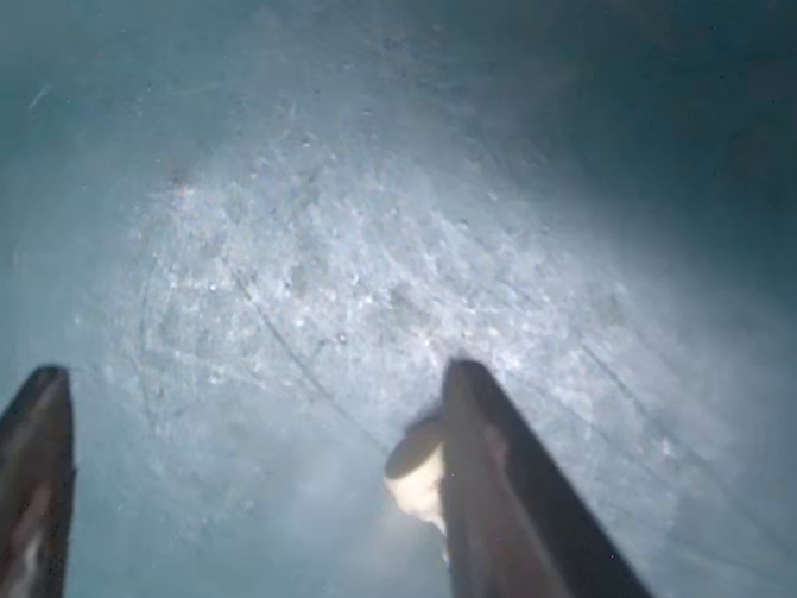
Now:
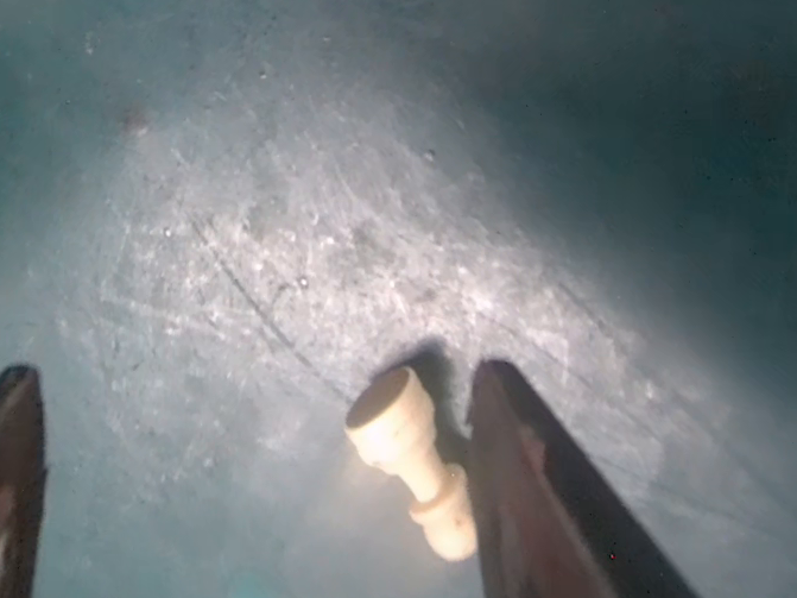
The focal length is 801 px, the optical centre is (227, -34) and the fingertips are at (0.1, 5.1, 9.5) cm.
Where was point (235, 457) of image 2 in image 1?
[275, 500]
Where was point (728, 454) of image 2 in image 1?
[738, 509]
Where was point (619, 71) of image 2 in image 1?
[639, 156]
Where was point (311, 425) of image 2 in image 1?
[349, 473]
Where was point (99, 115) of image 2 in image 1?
[147, 175]
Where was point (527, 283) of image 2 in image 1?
[554, 346]
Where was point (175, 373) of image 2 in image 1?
[218, 420]
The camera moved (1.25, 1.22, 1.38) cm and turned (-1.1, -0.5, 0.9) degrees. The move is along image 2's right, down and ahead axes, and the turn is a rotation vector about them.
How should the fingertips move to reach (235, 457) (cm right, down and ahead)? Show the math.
Same point in image 1: (275, 500)
Lens distortion: small
With the camera's turn undone = (275, 500) rotated by (1.1, 0.5, -0.9) degrees = (290, 478)
Shift in x = 290 - 235 = 55 px
Pixels from centre = 290 - 227 = 63 px
Depth = (focal length * move right - pixels from centre * move ahead) / shift = (801 * 1.25 - 63 * 1.38) / 55 = (1001.25 - 86.94) / 55 = 914.31 / 55 = 16.6 cm
Right of the camera ~ 0.2 cm
Down from the camera ~ 9.5 cm
From the fingertips = (right, down, depth) - fingertips = (0.2, 9.5, 16.6) - (0.1, 5.1, 9.5) = (0.1, 4.4, 7.1) cm
Between the fingers? no
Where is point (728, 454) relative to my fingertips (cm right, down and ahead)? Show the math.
Same point in image 1: (738, 509)
Lens distortion: small, but non-square pixels can throw off triangulation
Depth by eye ~ 12.9 cm
Right of the camera ~ 8.1 cm
Down from the camera ~ 7.4 cm
From the fingertips = (right, down, depth) - fingertips = (8.1, 7.4, 12.9) - (0.1, 5.1, 9.5) = (8.0, 2.3, 3.4) cm
Between the fingers? no
